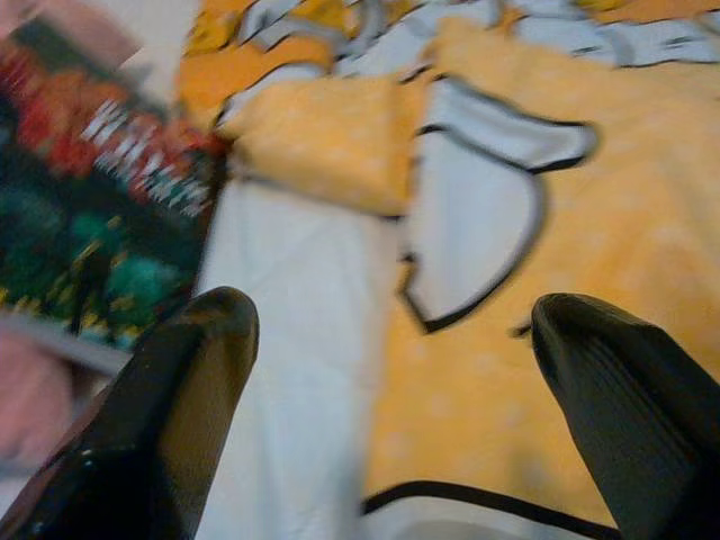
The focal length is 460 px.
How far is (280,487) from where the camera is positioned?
0.203 metres

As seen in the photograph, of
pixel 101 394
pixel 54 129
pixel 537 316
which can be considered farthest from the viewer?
pixel 54 129

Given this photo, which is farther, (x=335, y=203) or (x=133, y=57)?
(x=133, y=57)

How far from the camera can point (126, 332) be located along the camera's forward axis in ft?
0.733

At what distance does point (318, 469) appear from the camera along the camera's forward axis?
207mm

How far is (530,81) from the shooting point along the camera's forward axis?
283 millimetres

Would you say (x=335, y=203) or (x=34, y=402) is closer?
(x=34, y=402)

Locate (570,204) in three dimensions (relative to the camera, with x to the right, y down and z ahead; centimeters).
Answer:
(10.9, -3.2, 23.0)

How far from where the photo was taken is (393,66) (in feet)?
1.395

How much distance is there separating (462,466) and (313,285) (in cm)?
12.5

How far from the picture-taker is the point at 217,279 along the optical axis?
0.886ft

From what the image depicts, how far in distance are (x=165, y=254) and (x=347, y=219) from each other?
0.365 feet

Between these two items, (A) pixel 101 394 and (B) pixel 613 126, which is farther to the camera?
(B) pixel 613 126

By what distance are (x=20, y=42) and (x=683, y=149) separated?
1.237 feet

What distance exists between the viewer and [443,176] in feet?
0.834

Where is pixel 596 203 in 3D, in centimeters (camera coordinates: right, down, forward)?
(12.1, -3.2, 22.8)

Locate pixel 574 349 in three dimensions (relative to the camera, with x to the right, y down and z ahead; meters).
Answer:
(0.041, 0.015, 0.085)

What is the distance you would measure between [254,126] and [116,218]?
0.122 metres

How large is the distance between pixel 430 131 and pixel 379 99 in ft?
0.252

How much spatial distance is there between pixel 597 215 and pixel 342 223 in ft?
0.481

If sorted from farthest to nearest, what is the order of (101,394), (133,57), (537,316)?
1. (133,57)
2. (537,316)
3. (101,394)

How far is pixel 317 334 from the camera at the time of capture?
0.243 m

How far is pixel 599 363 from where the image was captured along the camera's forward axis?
0.076 metres
